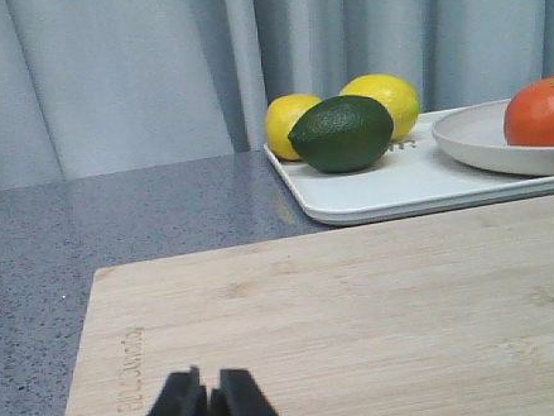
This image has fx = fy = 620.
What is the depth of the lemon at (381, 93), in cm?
61.2
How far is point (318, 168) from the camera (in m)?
0.538
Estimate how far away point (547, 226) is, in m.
0.347
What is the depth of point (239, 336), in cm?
28.0
